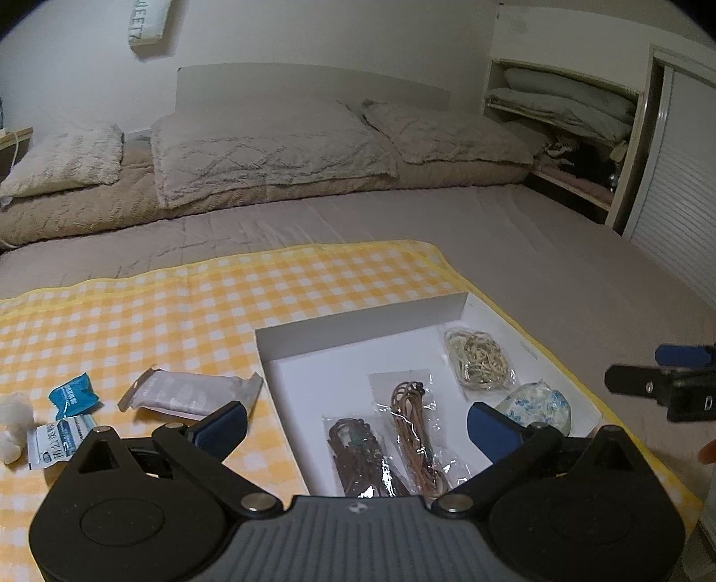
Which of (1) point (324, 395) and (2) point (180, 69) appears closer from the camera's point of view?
(1) point (324, 395)

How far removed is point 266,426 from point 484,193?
3.611ft

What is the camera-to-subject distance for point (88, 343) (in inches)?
14.08

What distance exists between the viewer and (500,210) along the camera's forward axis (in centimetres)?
94.7

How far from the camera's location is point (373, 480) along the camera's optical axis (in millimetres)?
260

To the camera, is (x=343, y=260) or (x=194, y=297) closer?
(x=194, y=297)

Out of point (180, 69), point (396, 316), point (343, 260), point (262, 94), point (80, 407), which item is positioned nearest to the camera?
point (80, 407)

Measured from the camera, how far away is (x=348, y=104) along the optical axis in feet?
3.594

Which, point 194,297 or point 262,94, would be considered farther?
point 262,94

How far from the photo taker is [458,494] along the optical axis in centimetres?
6.3

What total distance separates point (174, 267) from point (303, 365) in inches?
13.03

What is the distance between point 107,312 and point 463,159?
3.844ft

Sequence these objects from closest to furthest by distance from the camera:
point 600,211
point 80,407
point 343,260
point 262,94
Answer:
point 80,407, point 343,260, point 262,94, point 600,211

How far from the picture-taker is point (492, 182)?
116.0cm

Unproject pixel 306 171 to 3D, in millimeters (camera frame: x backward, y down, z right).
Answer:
(-834, -425, -139)

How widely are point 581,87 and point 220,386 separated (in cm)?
159.2

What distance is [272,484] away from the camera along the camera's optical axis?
267 mm

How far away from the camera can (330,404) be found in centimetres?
34.6

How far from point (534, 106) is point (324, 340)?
4.625 ft

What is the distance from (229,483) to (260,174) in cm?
86.3

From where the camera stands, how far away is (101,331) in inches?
14.98

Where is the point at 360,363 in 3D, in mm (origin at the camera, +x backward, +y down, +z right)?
(-400, 44, 4)

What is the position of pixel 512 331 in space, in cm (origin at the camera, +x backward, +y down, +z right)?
(-41.4, 0.7, 20.8)
